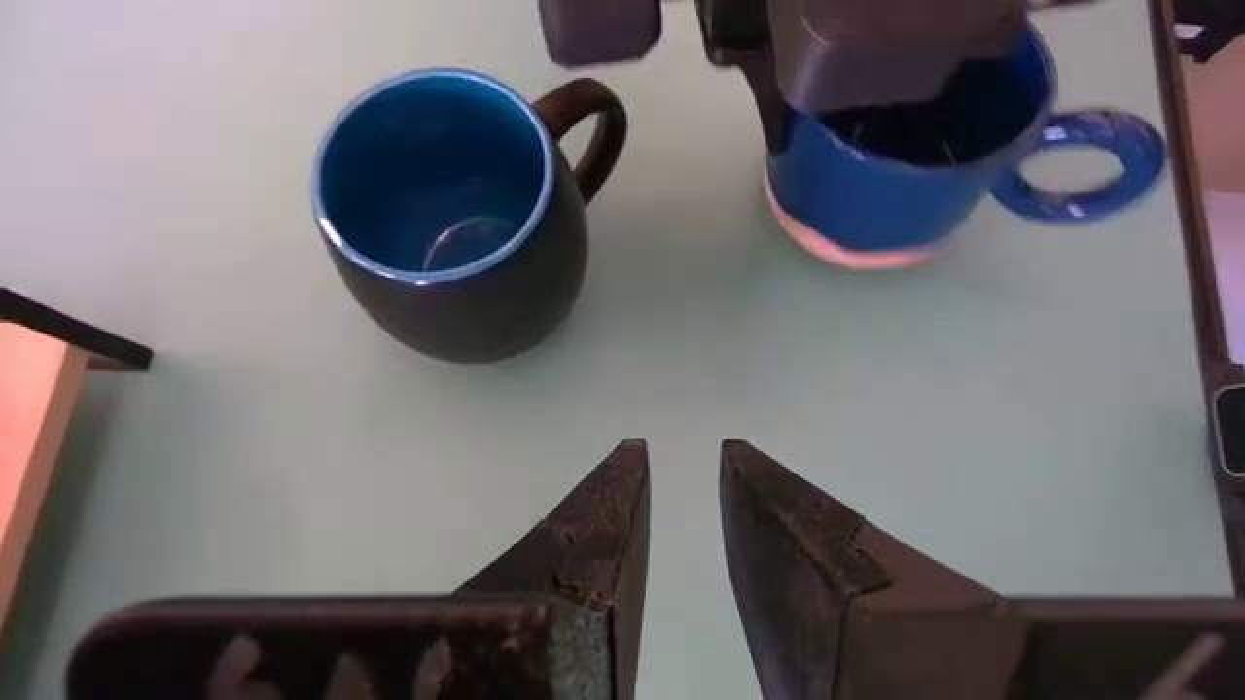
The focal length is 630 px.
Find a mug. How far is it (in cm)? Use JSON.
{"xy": [452, 195], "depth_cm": 29.0}
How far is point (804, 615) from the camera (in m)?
0.067
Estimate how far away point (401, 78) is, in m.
0.224
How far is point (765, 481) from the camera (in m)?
0.087
